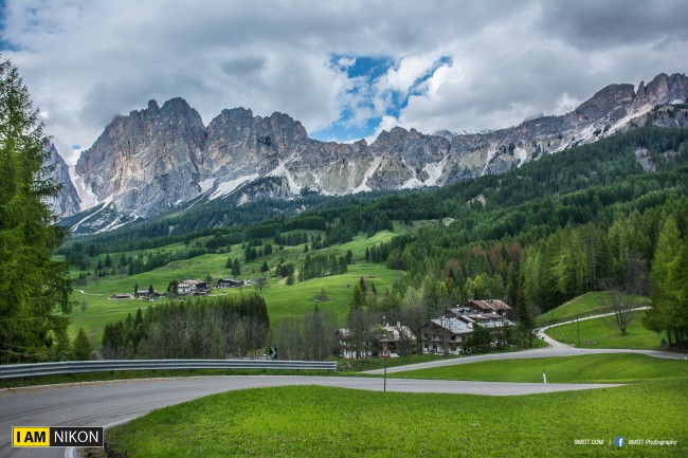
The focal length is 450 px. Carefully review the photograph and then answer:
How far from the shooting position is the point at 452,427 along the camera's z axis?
16.4m

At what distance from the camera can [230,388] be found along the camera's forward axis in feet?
86.2

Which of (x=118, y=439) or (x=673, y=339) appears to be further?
(x=673, y=339)

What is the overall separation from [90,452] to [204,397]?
7.53 metres

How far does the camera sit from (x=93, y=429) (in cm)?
1466

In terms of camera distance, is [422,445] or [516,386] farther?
[516,386]

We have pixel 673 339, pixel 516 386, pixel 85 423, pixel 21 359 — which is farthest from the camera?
pixel 673 339

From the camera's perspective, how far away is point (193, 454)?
12695 millimetres

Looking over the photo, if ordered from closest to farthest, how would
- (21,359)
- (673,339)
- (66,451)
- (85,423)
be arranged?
(66,451) → (85,423) → (21,359) → (673,339)

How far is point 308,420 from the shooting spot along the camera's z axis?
17.0 metres

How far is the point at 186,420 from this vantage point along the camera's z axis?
667 inches

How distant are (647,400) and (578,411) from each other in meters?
4.77

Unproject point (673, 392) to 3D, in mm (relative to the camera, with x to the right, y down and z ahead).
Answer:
(16716, 8318, 23062)

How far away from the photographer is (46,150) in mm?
29984

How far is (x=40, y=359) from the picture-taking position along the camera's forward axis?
27.0 m

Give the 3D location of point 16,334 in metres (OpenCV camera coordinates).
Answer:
(-18.09, 5.85, 25.12)

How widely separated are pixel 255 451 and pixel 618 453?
10.4 m

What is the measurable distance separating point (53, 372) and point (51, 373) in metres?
0.11

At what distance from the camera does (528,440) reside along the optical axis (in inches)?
577

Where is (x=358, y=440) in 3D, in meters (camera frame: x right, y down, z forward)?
(0.45, 6.68, 14.34)

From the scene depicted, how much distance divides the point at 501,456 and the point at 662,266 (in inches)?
2195

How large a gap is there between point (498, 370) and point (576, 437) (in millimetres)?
50065

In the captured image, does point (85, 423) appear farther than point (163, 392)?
No
